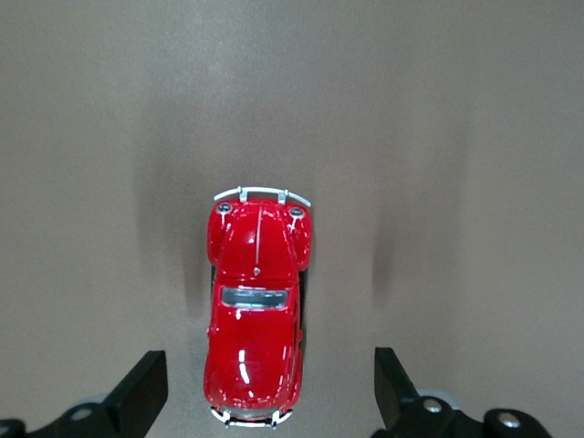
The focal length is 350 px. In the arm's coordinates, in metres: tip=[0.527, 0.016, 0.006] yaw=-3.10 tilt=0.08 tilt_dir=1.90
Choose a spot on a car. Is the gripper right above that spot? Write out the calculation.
Car: at (260, 225)
Where the gripper would land: (272, 356)
Offset right in the image ≈ -0.002 m
Offset up in the image ≈ 0.064 m
Image right, in the arm's axes = (cos(yaw), sin(yaw)) = (cos(-3.10), sin(-3.10)) = (-0.999, -0.042)
Image up, in the arm's axes = (-sin(yaw), cos(yaw)) = (0.042, -0.999)
Move = offset right × image right + offset up × image up = -0.002 × (-0.999, -0.042) + 0.064 × (0.042, -0.999) = (0.005, -0.064) m
Goal = tip + move = (0.527, 0.016) + (0.005, -0.064) = (0.532, -0.048) m
Length of the move = √(0.005² + (-0.064)²) = 0.064 m
Lined up (within 0.02 m)? 0.064 ≥ 0.02, so no
